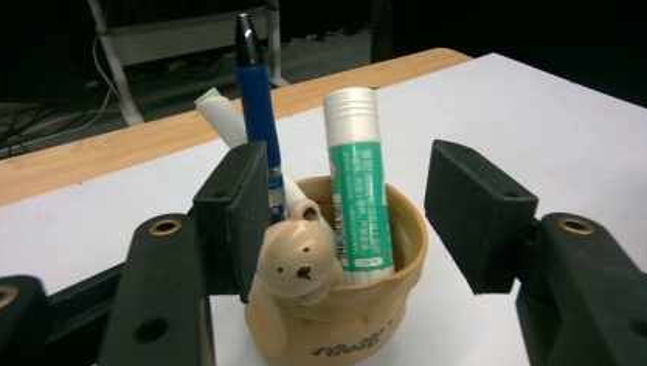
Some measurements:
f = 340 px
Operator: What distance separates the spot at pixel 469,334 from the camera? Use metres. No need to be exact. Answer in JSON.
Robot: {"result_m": 0.19}
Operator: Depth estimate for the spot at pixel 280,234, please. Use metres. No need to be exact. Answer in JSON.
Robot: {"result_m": 0.11}
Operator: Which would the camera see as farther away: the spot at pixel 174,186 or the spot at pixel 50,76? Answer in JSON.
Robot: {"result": "spot at pixel 50,76"}
